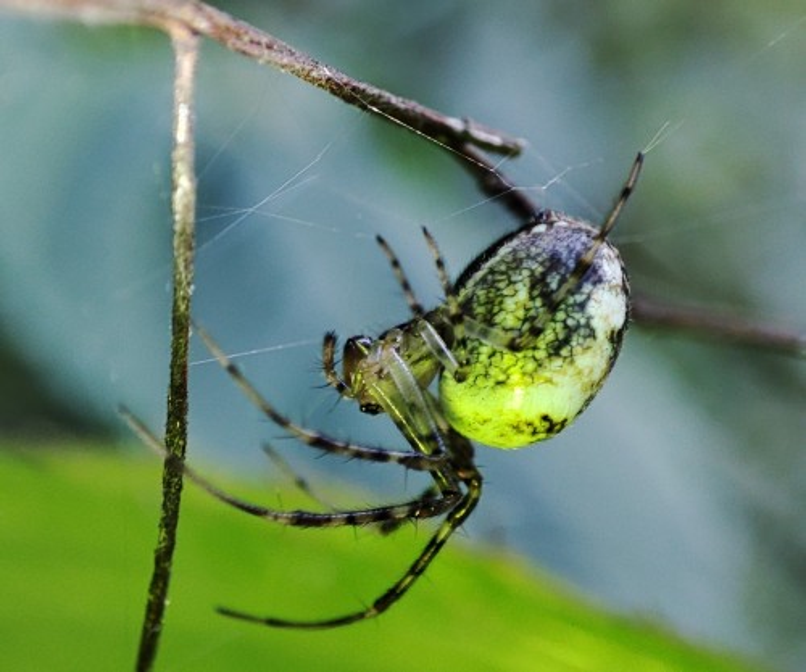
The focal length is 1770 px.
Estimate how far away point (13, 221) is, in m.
0.077
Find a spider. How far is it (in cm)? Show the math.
Position in the image: (482, 376)
Edges: (221, 608), (642, 163)
Span in the image = √((642 - 221)² + (608 - 163)²) = 613 px
Real span ≈ 1.9 cm
Distance = focal length · real span / span in the image = 1770 · 1.9 / 613 = 5.5 cm
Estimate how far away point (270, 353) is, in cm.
7.8
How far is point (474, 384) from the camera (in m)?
0.055
